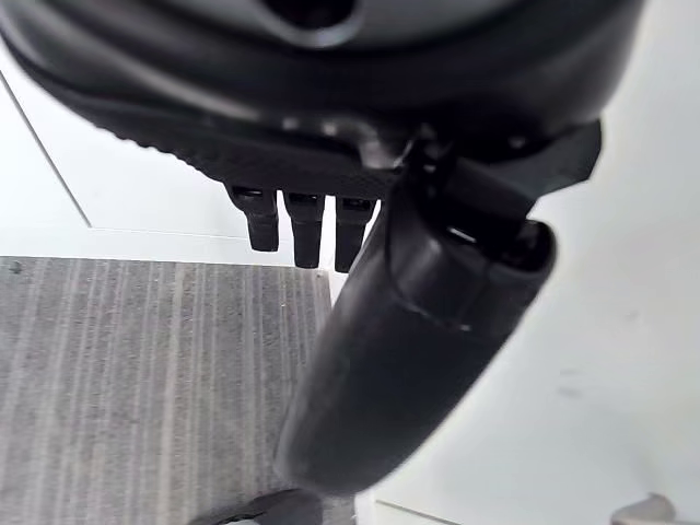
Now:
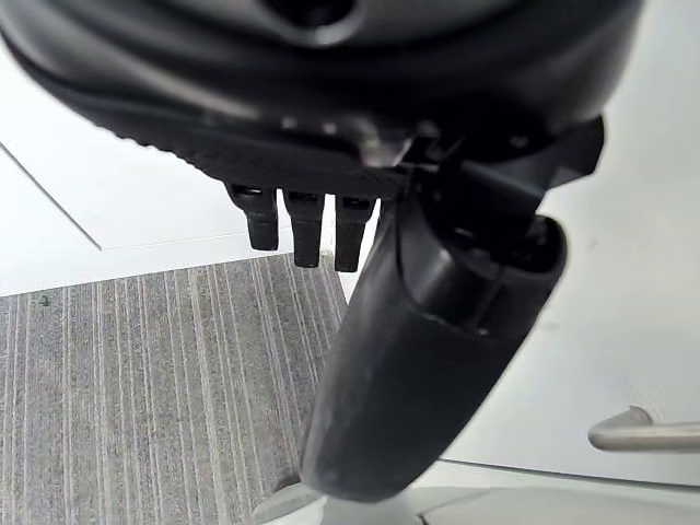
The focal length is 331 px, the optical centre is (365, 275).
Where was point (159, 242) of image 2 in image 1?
[153, 229]
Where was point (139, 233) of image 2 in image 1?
[135, 217]
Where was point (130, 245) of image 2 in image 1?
[122, 227]
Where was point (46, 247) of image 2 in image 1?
[33, 214]
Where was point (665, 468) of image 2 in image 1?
out of view
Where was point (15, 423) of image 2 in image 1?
out of view
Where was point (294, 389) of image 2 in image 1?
[264, 408]
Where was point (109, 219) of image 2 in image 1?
[108, 196]
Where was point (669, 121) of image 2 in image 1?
out of view
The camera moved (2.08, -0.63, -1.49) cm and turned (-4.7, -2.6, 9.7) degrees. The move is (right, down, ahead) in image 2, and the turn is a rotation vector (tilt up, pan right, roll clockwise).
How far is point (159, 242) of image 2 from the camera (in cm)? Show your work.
Same point in image 1: (153, 229)
Lens distortion: small
Without the rotation = (153, 229) rotated by (4.7, 2.6, -9.7) degrees = (165, 238)
Shift in x = 165 - 159 = 6 px, too small to triangulate
Depth by eye ≈ 61.8 cm
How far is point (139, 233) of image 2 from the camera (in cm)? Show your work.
Same point in image 1: (135, 217)
Lens distortion: small
Without the rotation = (135, 217) rotated by (4.7, 2.6, -9.7) degrees = (145, 229)
Shift in x = 145 - 139 = 6 px, too small to triangulate
Depth by eye ≈ 57.8 cm
